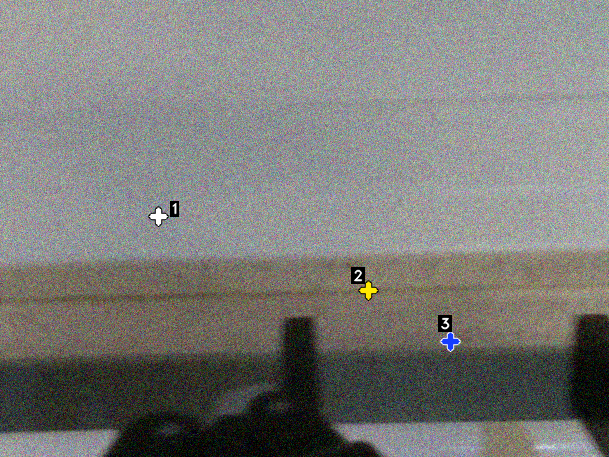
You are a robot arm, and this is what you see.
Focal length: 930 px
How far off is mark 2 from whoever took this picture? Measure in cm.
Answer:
27.0
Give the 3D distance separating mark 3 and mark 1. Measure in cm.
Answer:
9.8
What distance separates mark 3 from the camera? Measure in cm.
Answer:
29.1
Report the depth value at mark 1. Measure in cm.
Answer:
26.7
